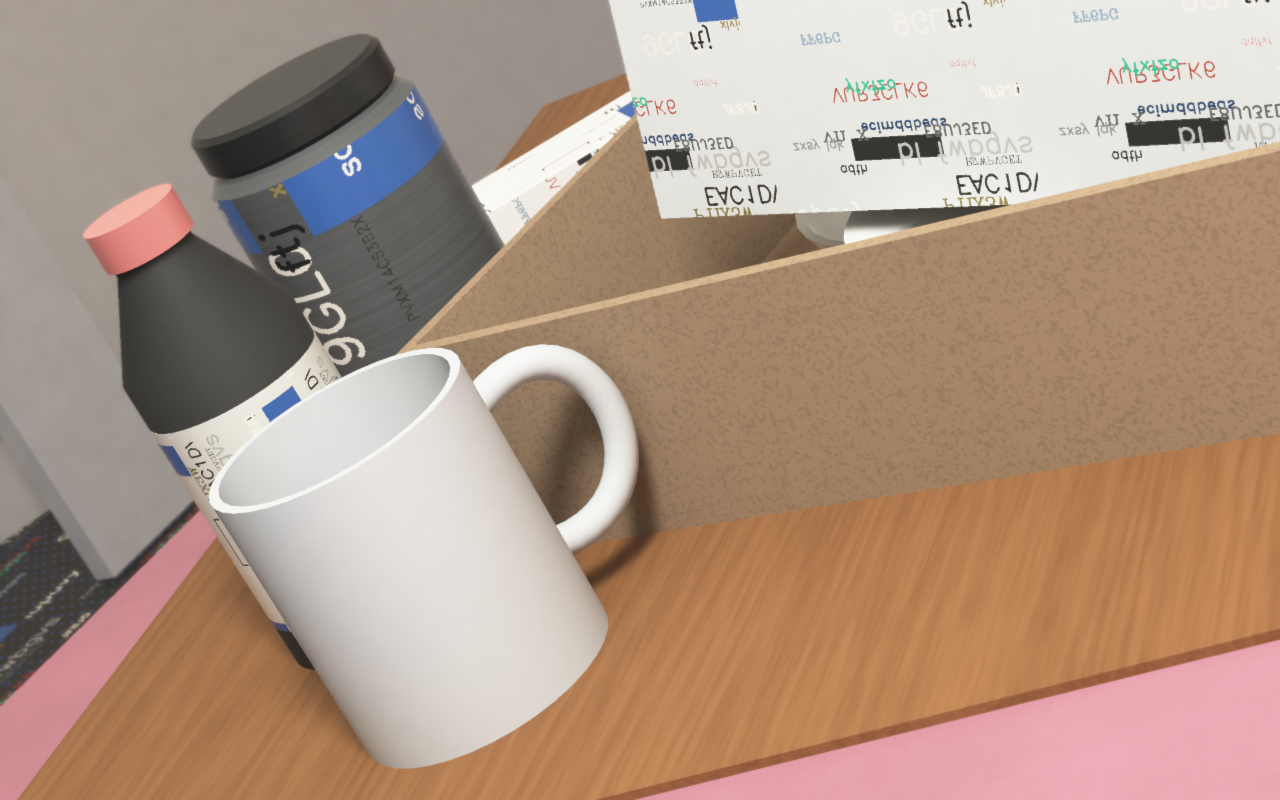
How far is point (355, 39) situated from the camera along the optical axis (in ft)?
2.927

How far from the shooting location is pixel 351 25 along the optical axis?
3965mm

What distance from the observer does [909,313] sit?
0.710 meters

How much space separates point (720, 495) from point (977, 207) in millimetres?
111

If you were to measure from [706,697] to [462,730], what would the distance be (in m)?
0.076

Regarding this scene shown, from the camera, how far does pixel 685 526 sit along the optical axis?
0.797m

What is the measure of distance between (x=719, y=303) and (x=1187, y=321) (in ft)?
0.442

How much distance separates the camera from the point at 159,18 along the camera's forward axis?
3828mm

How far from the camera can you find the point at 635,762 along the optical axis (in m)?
0.687

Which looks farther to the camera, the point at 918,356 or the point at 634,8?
the point at 634,8

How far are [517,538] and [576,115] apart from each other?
0.555m

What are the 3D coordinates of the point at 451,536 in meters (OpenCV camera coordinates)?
(-0.050, 0.036, 0.720)

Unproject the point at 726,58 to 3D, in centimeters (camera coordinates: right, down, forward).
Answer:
(2.5, -9.9, 78.3)

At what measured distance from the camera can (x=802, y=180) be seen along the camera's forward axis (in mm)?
786

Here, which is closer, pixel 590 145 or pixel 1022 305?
pixel 1022 305

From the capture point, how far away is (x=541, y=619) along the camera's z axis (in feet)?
2.418

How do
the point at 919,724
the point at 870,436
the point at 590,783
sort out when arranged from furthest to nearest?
the point at 870,436 > the point at 590,783 > the point at 919,724
